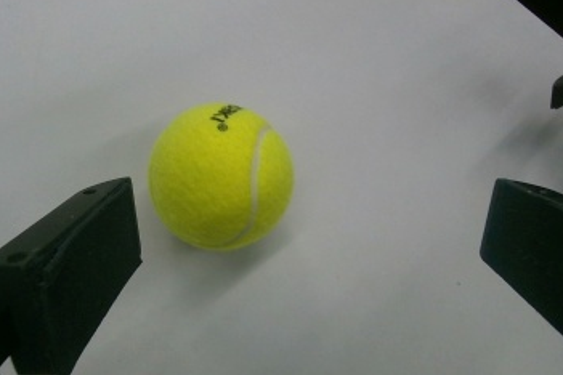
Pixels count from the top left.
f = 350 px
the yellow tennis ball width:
6 centimetres
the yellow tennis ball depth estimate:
13 centimetres
